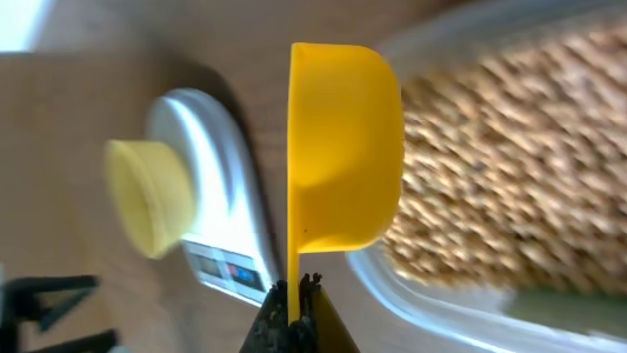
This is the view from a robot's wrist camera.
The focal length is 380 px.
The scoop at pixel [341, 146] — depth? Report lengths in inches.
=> 3.9
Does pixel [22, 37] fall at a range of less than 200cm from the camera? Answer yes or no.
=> yes
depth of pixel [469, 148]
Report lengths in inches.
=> 6.0
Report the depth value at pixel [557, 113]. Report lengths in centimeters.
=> 13.5
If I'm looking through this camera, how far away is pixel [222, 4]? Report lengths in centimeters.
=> 31.5
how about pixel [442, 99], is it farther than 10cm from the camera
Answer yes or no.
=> yes
